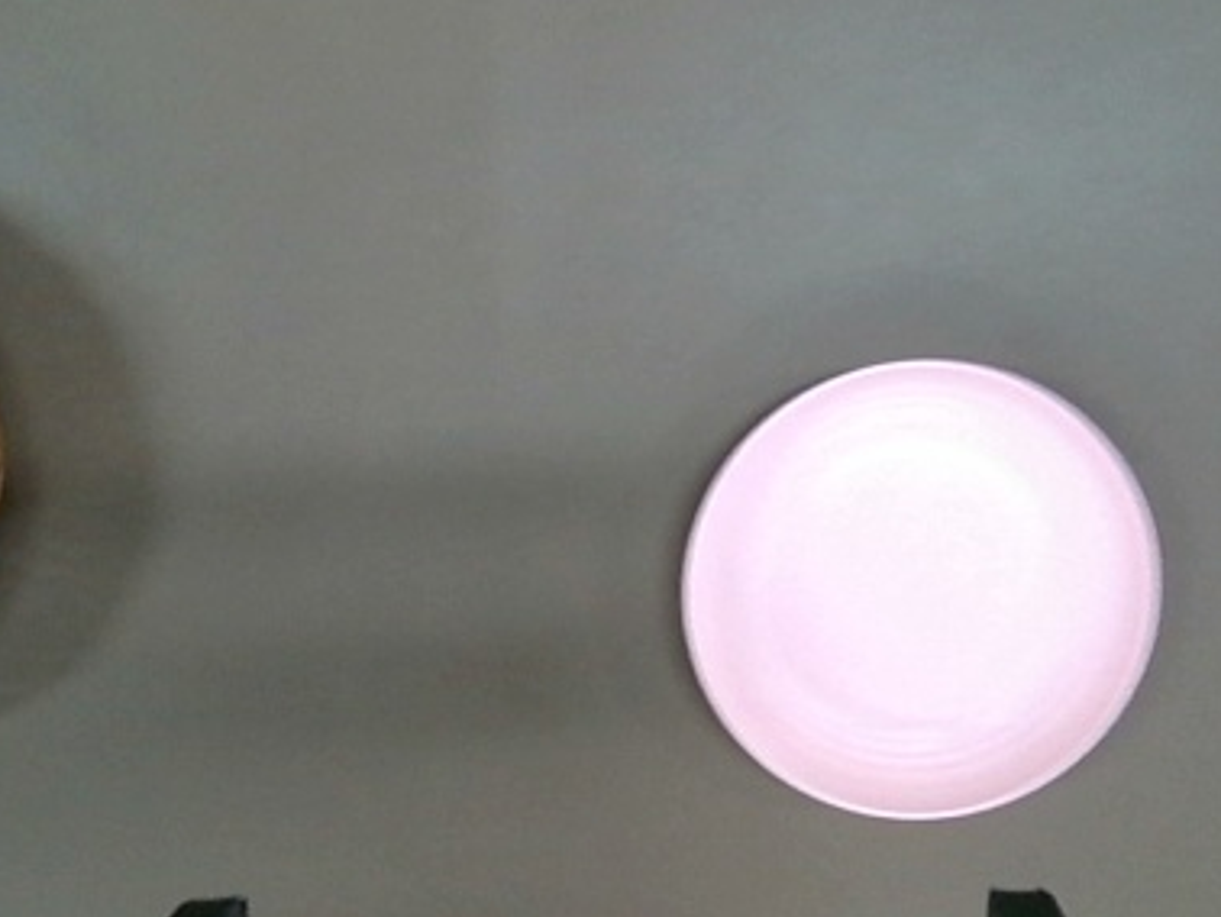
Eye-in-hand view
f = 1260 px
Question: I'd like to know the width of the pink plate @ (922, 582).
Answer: 198 millimetres.

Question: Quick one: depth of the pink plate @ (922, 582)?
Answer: 537 millimetres.

